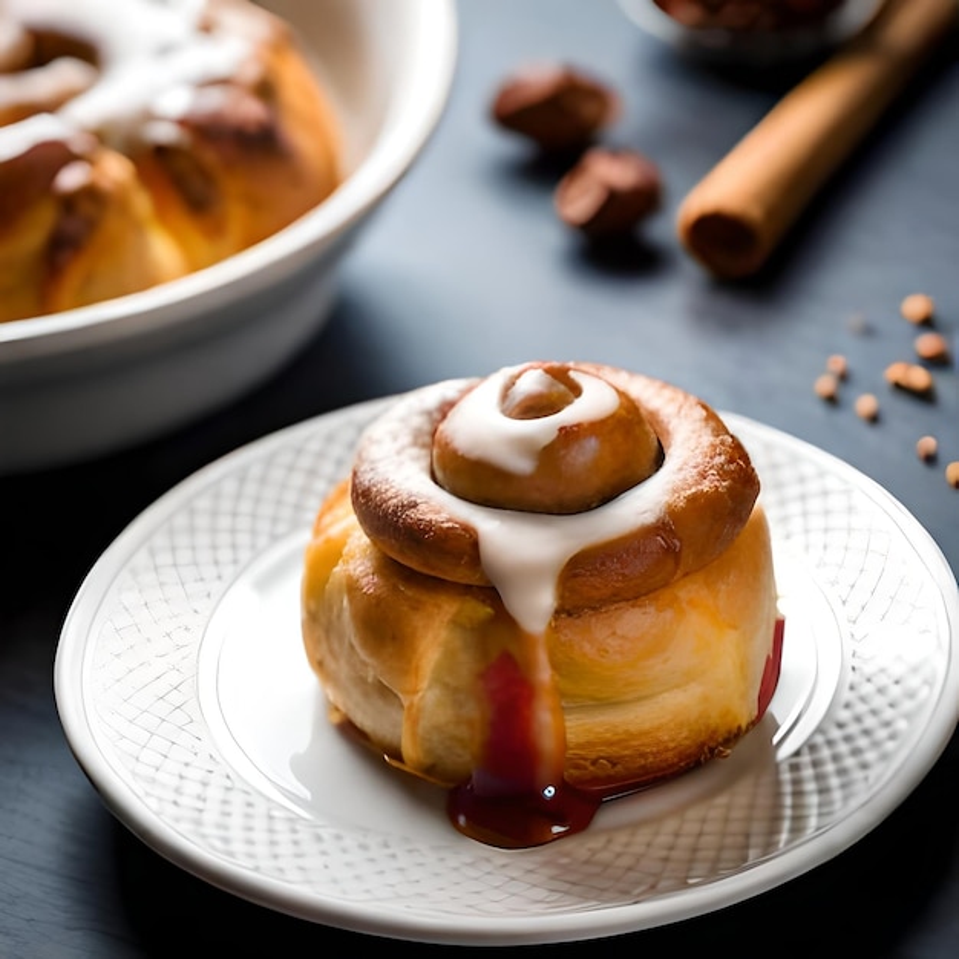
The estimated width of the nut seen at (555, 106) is 0.9 inches.
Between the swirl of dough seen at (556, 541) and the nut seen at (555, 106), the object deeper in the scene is the nut.
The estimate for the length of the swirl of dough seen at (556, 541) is 2.5 inches.
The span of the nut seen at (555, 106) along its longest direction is 1.3 inches.
